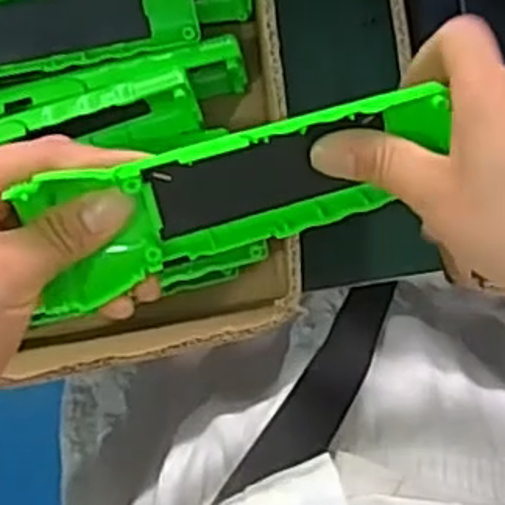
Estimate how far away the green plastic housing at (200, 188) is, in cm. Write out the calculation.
Opposite edges: (14, 216), (452, 112)
Physical size ≈ 16.6 cm
Apparent size = √((452 − 14)² + (216 − 112)²) = 450 px
Focal length ≈ 910 px
Depth = focal length × physical size ÷ apparent size = 910 × 16.6 ÷ 450 = 33.6 cm
